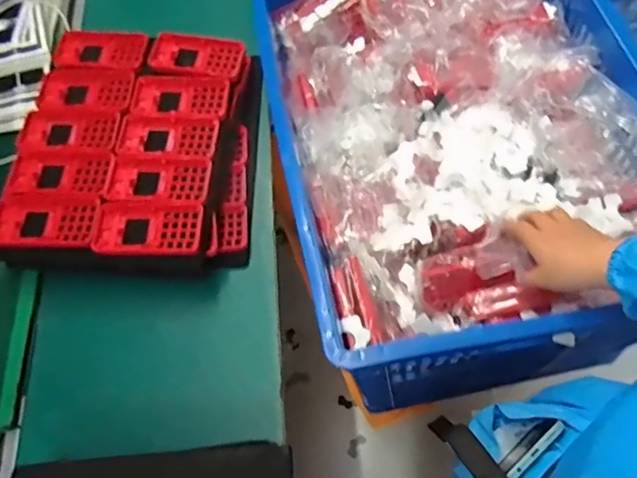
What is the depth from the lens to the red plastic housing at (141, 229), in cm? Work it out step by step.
Opposite edges: (96, 228), (204, 232)
Actual span across the view ≈ 13.0 cm
Span in the image = √((204 - 96)² + (232 - 228)²) = 108 px
Focal length ≈ 510 px
Distance = focal length × actual span / span in the image = 510 × 13.0 / 108 = 61.4 cm
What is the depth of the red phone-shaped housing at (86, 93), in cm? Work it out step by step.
Opposite edges: (40, 89), (133, 92)
Actual span across the view ≈ 12.3 cm
Span in the image = √((133 - 40)² + (92 - 89)²) = 93 px
Distance = focal length × actual span / span in the image = 510 × 12.3 / 93 = 67.5 cm
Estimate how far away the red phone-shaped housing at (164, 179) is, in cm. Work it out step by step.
Opposite edges: (109, 180), (210, 183)
Actual span across the view ≈ 12.5 cm
Span in the image = √((210 - 109)² + (183 - 180)²) = 101 px
Distance = focal length × actual span / span in the image = 510 × 12.5 / 101 = 63.1 cm
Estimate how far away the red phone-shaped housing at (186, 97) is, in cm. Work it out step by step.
Opposite edges: (133, 95), (230, 99)
Actual span across the view ≈ 13.0 cm
Span in the image = √((230 - 133)² + (99 - 95)²) = 97 px
Distance = focal length × actual span / span in the image = 510 × 13.0 / 97 = 68.4 cm
